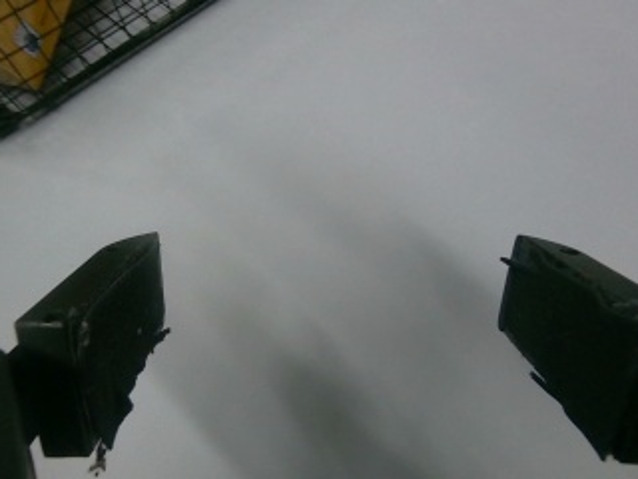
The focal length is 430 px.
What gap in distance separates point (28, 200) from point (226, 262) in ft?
0.30

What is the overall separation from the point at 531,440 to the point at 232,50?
0.677ft

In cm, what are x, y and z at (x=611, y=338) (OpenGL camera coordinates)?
(4.5, -1.5, -7.0)

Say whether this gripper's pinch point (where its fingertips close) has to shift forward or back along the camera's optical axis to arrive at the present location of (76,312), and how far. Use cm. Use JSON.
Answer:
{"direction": "back", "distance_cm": 5.1}

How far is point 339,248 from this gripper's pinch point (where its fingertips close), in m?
0.06

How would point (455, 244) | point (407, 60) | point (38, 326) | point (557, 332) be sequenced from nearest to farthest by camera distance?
1. point (38, 326)
2. point (557, 332)
3. point (455, 244)
4. point (407, 60)

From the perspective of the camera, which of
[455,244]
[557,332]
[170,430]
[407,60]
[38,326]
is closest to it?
[38,326]

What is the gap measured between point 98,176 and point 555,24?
23.3cm

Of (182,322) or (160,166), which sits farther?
(160,166)

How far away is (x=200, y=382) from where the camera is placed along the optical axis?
5.73 inches

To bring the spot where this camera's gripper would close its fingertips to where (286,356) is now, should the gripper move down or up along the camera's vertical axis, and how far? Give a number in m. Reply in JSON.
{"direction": "down", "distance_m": 0.034}

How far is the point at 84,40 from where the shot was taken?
213 millimetres

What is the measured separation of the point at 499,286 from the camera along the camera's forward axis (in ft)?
0.54

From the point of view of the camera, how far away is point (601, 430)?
71 millimetres

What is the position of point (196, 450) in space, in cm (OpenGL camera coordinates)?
(-4.0, -6.8, -13.6)

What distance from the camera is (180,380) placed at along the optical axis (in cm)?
14.6

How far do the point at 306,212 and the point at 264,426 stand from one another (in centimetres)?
8.1

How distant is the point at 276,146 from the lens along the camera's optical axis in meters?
0.19

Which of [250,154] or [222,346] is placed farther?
[250,154]

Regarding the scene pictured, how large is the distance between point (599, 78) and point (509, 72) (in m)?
0.04

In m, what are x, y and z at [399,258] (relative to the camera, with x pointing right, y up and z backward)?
(0.030, -0.007, -0.168)

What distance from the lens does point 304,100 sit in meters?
0.20

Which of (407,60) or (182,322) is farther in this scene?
(407,60)

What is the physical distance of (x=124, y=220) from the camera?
0.563 ft

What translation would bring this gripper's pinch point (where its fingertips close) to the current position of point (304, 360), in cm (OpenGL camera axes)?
(-0.6, -3.5, -3.8)

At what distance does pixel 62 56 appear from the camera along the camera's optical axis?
20.8 centimetres
